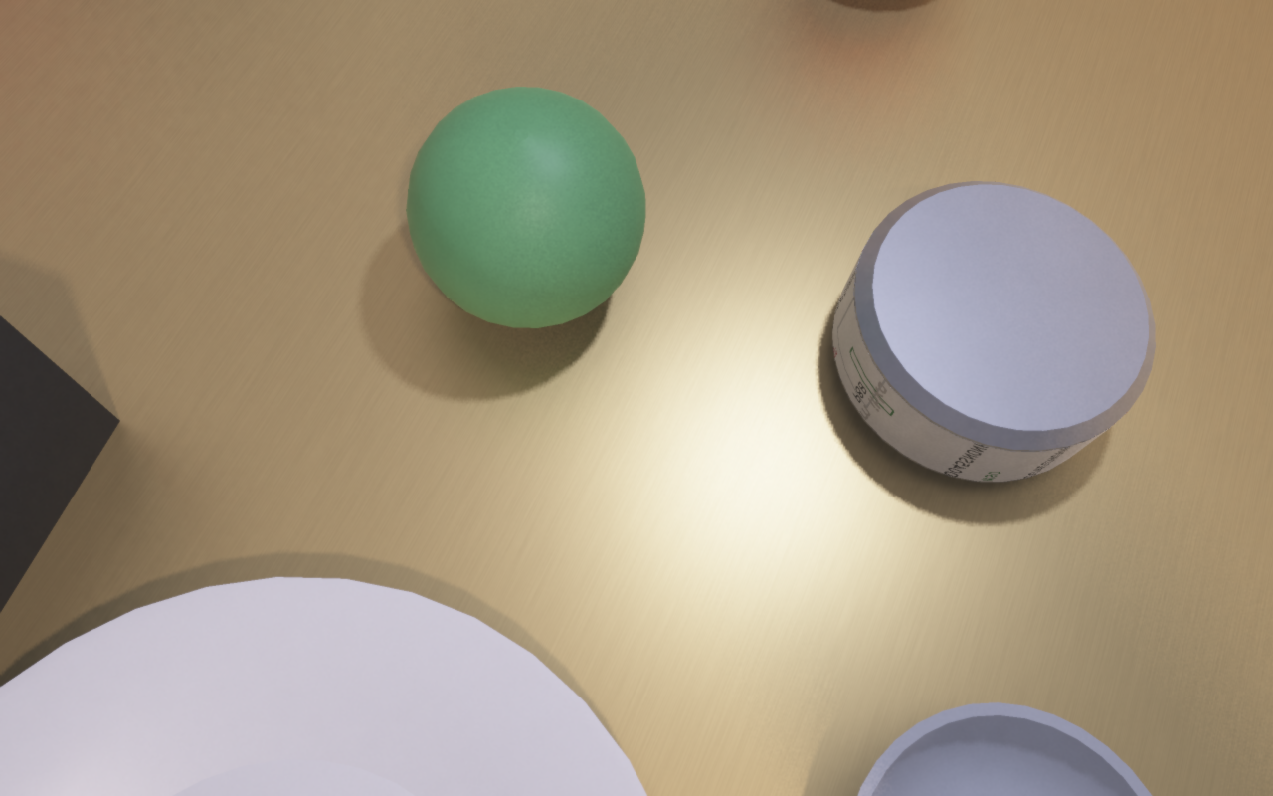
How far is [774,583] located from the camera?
10.95 inches

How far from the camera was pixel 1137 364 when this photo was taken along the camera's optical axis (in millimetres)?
271

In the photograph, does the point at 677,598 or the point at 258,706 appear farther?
the point at 677,598

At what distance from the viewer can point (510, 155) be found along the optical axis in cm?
25.0

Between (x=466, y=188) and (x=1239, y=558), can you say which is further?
(x=1239, y=558)

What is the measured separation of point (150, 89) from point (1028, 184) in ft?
0.966

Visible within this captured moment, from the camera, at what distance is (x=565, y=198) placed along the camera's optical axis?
9.90 inches

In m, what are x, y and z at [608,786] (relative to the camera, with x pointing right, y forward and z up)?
(-0.007, 0.238, -0.092)

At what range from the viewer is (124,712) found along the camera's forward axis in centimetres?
24.4

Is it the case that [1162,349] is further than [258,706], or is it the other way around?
[1162,349]

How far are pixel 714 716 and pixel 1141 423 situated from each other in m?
0.158

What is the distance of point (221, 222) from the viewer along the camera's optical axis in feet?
1.029

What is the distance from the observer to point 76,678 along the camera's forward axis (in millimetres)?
242

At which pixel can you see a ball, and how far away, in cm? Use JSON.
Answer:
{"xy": [526, 207], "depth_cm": 24.9}

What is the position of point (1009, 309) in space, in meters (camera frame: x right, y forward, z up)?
(0.103, 0.276, 0.024)

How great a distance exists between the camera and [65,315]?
0.979 feet

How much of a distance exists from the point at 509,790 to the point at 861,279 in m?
0.164

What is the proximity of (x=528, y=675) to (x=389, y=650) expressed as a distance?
0.036 m
